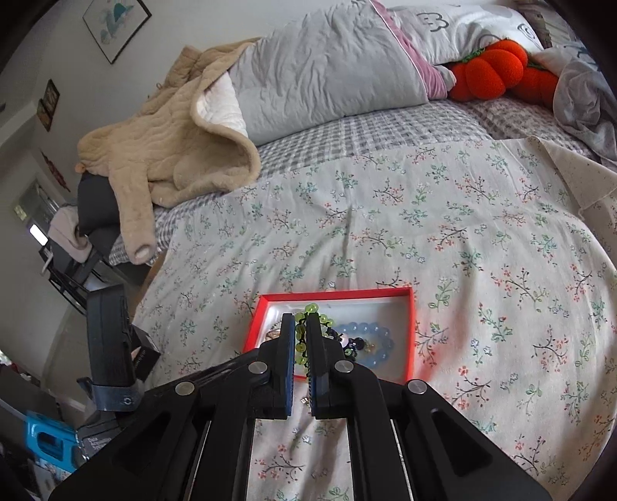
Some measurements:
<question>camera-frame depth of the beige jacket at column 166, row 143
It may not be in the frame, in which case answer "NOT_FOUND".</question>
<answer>Around 82.7 cm</answer>
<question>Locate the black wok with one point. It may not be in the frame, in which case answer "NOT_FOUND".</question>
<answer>NOT_FOUND</answer>
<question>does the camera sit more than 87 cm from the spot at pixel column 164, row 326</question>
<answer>No</answer>
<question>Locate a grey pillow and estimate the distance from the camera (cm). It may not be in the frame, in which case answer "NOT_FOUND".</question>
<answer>column 327, row 77, 52.4 cm</answer>
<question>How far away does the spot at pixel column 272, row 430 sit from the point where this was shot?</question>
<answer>Around 22.8 cm</answer>
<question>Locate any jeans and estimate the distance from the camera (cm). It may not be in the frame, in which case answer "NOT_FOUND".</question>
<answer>NOT_FOUND</answer>
